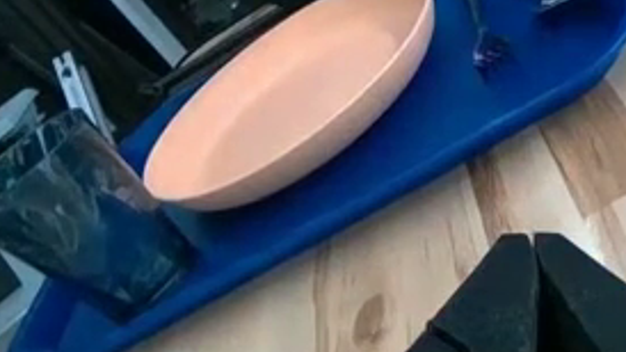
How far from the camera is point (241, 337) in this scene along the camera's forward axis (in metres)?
0.412

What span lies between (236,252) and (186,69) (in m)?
0.396

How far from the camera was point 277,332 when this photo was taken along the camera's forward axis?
394 millimetres

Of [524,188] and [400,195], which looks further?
[400,195]

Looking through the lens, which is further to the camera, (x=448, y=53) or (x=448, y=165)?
(x=448, y=53)

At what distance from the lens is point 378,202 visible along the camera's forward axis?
398mm

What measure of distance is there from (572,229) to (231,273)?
0.198 metres

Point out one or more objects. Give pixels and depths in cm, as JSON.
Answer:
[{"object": "thin teal-blue fork", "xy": [478, 26], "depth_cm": 50.8}]

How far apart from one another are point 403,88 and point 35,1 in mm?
424

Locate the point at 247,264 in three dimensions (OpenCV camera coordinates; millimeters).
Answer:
(-33, 48, 425)

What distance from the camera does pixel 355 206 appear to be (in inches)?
15.75

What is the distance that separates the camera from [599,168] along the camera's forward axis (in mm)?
327

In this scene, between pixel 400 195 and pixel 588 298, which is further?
pixel 400 195

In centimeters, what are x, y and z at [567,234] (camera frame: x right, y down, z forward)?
(11.0, 2.6, 31.0)

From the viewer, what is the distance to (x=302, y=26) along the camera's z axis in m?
0.648

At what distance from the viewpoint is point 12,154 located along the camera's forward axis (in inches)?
18.33

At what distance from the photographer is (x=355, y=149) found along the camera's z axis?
48.7cm

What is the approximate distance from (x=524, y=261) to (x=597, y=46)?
0.345 metres
